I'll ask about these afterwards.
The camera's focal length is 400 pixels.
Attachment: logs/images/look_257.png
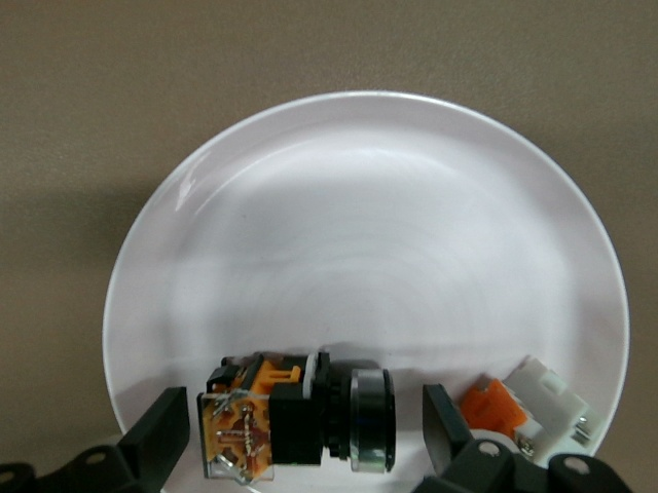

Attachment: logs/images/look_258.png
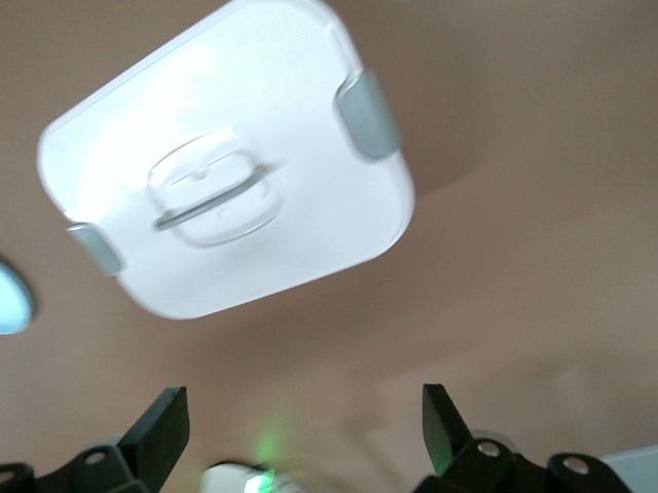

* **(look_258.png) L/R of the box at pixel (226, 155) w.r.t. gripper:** Left
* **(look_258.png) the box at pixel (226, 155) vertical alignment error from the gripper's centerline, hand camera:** Up: 119 mm
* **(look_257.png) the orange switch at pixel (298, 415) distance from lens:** 132 mm
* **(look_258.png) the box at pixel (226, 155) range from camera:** 348 mm
